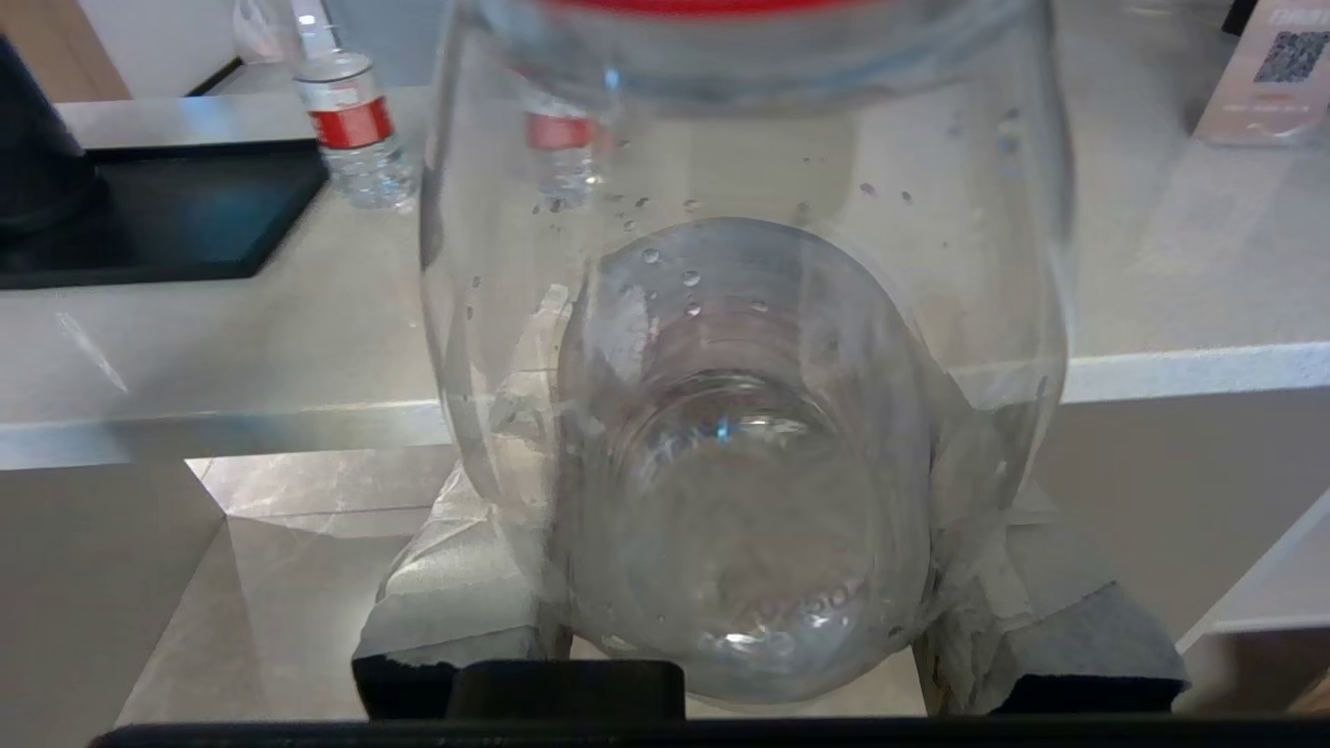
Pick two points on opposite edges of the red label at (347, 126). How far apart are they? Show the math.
Real size ~ 5.9 cm
Opposite edges: (317, 133), (389, 118)
Size in the image = sqrt((389 - 317)**2 + (133 - 118)**2) = 74 px
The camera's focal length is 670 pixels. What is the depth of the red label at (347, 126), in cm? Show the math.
Distance from the camera = focal length * real size / size in the image = 670 * 5.9 / 74 = 53.4 cm
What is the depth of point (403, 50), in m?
1.827
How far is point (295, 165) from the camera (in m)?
0.669
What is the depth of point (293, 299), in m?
0.501
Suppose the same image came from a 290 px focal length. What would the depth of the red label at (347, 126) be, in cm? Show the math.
Distance from the camera = focal length * real size / size in the image = 290 * 5.9 / 74 = 23.1 cm
